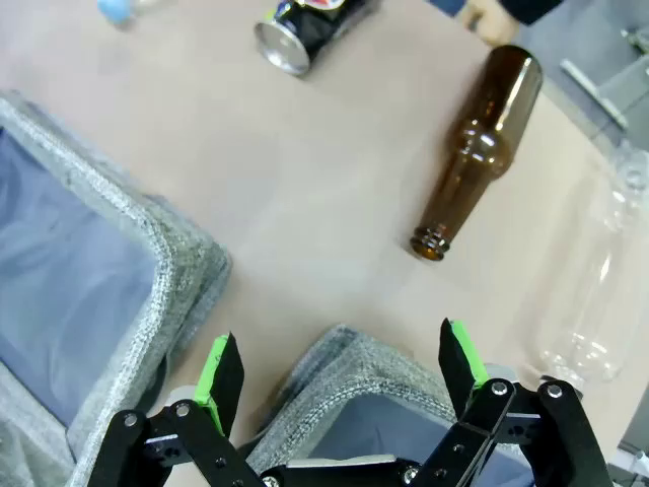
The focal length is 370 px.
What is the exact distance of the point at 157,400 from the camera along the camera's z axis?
8.81 inches

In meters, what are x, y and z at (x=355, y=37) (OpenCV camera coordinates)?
(0.026, -0.180, 0.275)

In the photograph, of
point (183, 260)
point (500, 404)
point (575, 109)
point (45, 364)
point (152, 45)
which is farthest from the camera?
point (575, 109)

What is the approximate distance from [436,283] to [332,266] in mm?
78

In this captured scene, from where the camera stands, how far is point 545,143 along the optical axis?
0.287 metres

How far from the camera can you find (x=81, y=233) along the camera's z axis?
0.753ft

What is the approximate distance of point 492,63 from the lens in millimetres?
251

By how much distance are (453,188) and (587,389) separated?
9.49 inches

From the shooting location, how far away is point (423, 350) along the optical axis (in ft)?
0.840

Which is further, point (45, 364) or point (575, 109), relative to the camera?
point (575, 109)

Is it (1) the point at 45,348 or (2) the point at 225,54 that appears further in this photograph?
(2) the point at 225,54

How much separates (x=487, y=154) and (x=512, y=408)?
0.190 meters

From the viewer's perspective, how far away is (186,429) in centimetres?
8.8

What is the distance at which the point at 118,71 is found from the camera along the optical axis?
249 millimetres

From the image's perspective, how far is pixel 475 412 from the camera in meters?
0.087

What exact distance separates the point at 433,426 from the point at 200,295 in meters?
0.191

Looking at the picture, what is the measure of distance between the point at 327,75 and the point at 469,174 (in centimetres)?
13.3

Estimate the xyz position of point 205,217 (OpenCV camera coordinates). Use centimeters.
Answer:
(-8.3, -2.3, 24.6)

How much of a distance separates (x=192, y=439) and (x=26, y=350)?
0.788ft

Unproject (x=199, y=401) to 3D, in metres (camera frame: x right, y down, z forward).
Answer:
(-0.038, 0.045, 0.101)

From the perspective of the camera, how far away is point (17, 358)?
212mm

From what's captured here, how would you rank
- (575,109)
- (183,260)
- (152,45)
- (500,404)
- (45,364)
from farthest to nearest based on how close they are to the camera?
(575,109) > (152,45) > (45,364) > (183,260) > (500,404)
